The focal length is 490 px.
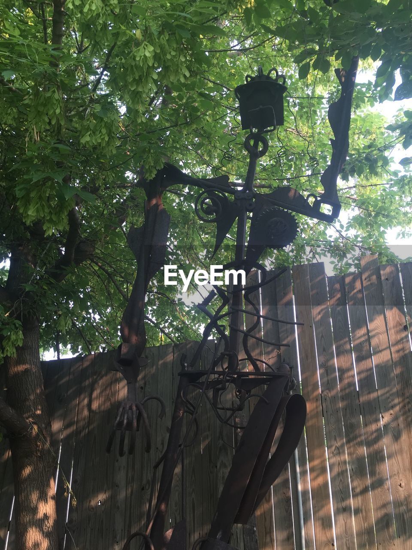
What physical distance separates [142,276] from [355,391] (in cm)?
139

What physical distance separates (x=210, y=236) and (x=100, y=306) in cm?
139

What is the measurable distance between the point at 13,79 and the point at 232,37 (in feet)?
8.06

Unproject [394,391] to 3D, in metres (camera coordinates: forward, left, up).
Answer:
(2.64, -1.02, -0.63)

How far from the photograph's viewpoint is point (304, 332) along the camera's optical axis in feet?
9.53

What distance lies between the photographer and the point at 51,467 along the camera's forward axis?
314 centimetres

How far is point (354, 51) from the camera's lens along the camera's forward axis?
2.37 metres

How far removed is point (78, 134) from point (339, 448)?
89.8 inches

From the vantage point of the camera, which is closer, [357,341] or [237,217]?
[237,217]

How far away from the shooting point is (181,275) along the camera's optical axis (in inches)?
199

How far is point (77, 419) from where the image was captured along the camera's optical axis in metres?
3.30

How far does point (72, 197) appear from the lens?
250 cm

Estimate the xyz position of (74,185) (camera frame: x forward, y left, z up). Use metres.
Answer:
(2.97, 0.80, 0.55)

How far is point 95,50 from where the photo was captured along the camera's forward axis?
7.79 ft

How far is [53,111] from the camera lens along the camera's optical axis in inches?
88.0

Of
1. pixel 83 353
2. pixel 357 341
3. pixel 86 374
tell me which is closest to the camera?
pixel 357 341

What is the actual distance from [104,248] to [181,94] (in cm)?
175

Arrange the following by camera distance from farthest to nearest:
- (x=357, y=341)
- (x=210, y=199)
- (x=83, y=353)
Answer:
(x=83, y=353) > (x=357, y=341) > (x=210, y=199)

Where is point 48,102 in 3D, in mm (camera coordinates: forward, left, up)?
(2238, 725, 794)

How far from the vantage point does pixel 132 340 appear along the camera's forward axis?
207 centimetres

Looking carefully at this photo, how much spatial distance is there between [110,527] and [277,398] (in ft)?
5.56

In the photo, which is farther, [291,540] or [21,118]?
[21,118]
